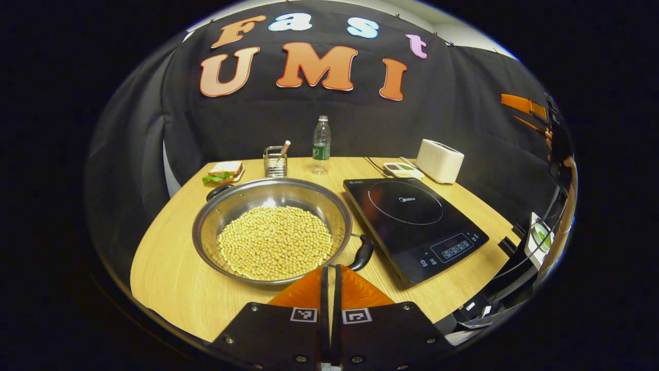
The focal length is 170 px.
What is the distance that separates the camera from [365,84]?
64.1 cm

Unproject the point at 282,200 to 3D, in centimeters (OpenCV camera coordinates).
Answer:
(-10.7, 3.3, 36.9)

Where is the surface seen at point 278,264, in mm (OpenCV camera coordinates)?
(-80, 136, 226)

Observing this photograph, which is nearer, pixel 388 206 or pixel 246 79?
pixel 388 206

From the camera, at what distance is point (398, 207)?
0.348 metres

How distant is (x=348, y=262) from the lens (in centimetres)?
26.6

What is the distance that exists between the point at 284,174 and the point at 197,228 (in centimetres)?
35.5

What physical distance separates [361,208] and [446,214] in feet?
0.730

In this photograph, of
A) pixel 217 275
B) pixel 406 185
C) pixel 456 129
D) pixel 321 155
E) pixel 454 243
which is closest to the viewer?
pixel 217 275

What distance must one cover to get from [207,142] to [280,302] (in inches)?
36.43

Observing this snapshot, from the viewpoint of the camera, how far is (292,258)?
238 mm

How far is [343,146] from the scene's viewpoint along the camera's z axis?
0.816 m

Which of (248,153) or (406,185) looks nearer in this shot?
(406,185)

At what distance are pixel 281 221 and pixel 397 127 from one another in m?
0.818

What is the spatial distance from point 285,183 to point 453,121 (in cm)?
96.4

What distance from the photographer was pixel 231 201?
1.008 ft

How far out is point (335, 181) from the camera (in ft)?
1.771

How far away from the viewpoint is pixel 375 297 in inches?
3.27

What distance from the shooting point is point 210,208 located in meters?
0.256

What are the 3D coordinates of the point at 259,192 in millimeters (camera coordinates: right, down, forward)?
(-158, 11, 353)

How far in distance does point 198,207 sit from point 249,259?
273mm

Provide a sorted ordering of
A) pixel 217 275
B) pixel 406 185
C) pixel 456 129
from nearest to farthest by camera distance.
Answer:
pixel 217 275
pixel 406 185
pixel 456 129
